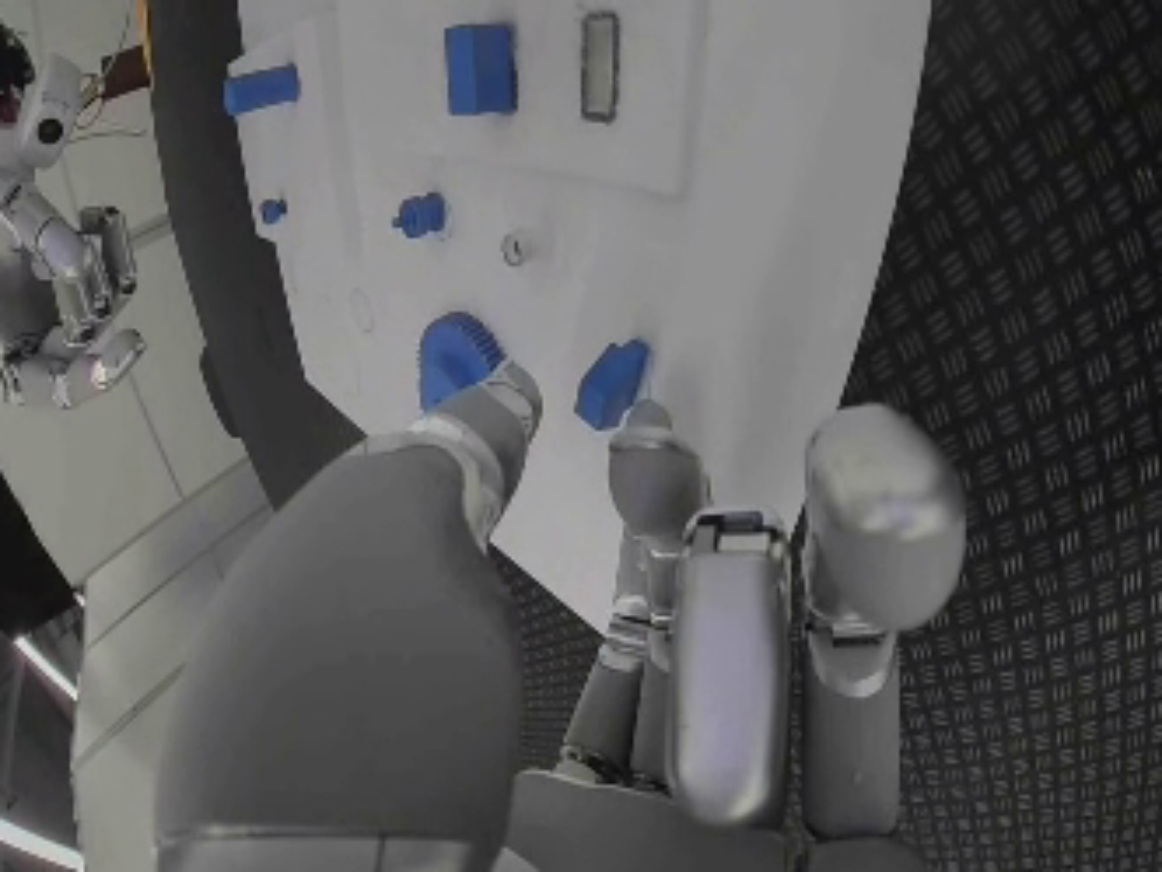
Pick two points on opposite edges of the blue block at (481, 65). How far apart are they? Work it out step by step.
Physical size ≈ 2.1 cm
Edge pixels: (481, 26), (481, 113)
Size in the image = 113 − 26 = 87 px
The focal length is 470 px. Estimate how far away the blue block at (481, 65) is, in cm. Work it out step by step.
Distance = focal length × physical size / size in the image = 470 × 2.1 / 87 = 11.3 cm
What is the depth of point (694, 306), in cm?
12.3
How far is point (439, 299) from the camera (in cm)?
20.4
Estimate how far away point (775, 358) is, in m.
0.114
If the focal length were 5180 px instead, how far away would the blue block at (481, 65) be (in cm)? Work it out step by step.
Distance = focal length × physical size / size in the image = 5180 × 2.1 / 87 = 125.0 cm
